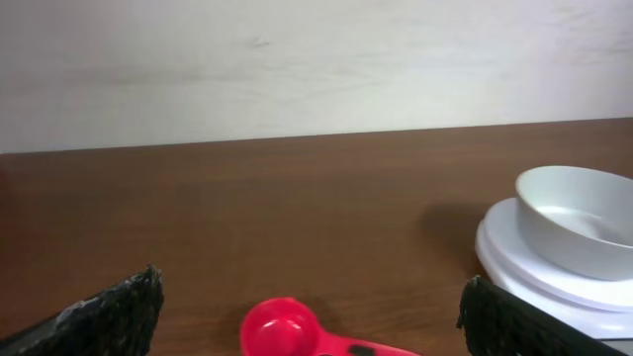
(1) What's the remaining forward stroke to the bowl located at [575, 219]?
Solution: 19.5cm.
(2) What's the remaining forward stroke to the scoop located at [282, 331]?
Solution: 10.5cm.
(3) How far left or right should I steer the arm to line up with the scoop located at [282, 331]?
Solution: From here, 2.7cm left.
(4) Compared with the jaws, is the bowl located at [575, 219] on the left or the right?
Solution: Should be right.
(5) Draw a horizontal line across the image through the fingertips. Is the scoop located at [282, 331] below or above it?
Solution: The scoop located at [282, 331] appears below the fingertips in the image.
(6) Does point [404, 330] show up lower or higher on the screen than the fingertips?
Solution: In the photo, point [404, 330] appears lower than the fingertips.
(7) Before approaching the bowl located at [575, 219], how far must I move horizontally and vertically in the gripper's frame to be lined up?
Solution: Move the gripper 25.6cm right and 10.2cm down.
